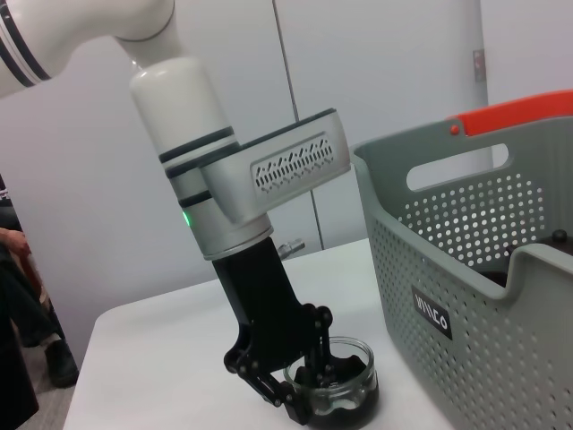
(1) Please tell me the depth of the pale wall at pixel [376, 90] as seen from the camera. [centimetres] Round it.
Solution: roughly 76 cm
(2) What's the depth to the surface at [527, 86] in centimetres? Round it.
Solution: roughly 70 cm
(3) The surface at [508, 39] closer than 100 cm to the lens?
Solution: yes
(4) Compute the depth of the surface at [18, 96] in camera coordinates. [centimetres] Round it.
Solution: roughly 68 cm
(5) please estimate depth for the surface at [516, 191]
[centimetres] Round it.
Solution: roughly 57 cm
